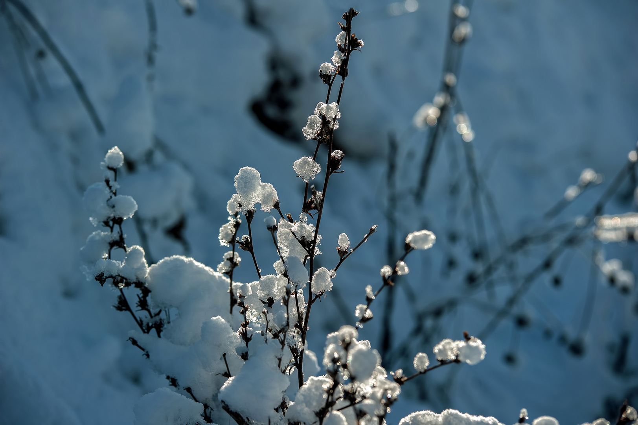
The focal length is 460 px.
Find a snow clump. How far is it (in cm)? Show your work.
Pixel: (254, 190)
Edges: (237, 173), (271, 208)
Size in pixels = sqrt((271 - 237)**2 + (208 - 173)**2) = 49 px
Actual size ~ 2.4 cm
Distance = focal length * actual size / size in pixels = 460 * 2.4 / 49 = 22.5 cm
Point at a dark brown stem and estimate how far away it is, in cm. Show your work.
Pixel: (251, 244)
Edges: (247, 213), (259, 278)
Size in pixels = sqrt((259 - 247)**2 + (278 - 213)**2) = 66 px
Actual size ~ 3.3 cm
Distance = focal length * actual size / size in pixels = 460 * 3.3 / 66 = 23.0 cm
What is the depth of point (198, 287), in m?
0.280
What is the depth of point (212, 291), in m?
0.282
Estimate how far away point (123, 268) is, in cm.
25.1
